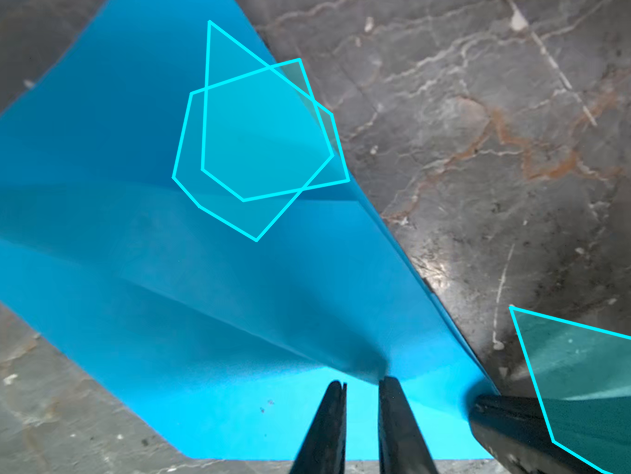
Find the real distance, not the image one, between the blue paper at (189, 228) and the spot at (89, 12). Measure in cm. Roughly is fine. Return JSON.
{"answer_cm": 5}
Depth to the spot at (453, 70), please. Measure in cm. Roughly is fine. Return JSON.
{"answer_cm": 7}
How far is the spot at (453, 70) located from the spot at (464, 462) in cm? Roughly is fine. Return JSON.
{"answer_cm": 14}
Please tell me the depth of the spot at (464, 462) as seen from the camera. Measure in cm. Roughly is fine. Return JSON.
{"answer_cm": 13}
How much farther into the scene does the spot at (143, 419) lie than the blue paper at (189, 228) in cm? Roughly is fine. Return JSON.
{"answer_cm": 3}
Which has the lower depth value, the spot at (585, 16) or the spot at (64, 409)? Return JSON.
{"answer": "spot at (585, 16)"}
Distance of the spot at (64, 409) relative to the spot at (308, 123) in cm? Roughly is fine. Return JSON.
{"answer_cm": 12}
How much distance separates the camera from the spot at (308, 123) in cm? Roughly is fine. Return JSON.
{"answer_cm": 8}
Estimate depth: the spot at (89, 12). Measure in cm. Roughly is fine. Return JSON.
{"answer_cm": 8}
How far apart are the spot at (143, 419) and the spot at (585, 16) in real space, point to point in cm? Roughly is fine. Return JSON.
{"answer_cm": 17}
